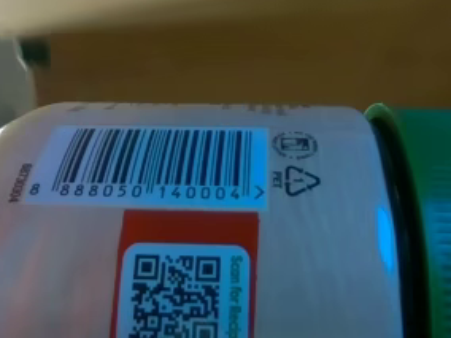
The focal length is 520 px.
> Please estimate the real-world length of the barcode seen at (107, 164), taking its longest visible dimension.
(a) 3.2 centimetres (b) 1.5 centimetres
a
